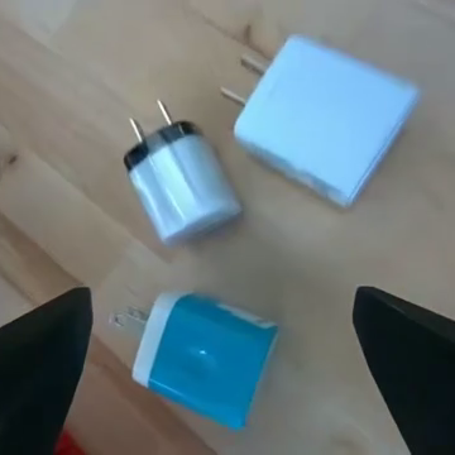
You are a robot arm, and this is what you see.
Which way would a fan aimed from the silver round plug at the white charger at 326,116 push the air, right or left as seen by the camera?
right
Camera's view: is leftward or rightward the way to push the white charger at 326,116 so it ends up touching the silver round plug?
leftward
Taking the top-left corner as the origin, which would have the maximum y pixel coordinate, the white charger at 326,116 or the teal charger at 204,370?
the teal charger
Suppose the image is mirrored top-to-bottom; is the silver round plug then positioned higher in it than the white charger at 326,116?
yes
